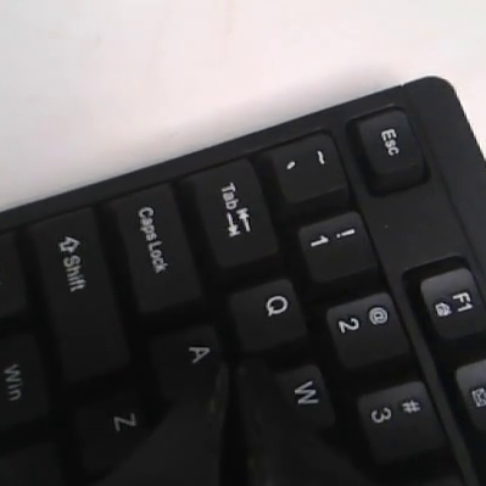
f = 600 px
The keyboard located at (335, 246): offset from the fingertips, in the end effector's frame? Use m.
It's 0.023 m right, 0.032 m up and 0.023 m forward.
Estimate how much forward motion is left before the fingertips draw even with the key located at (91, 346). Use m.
I'd say 0.015 m.
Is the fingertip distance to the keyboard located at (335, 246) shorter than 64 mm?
Yes.
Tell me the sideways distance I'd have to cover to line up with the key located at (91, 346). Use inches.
Estimate: 1.2 in left.
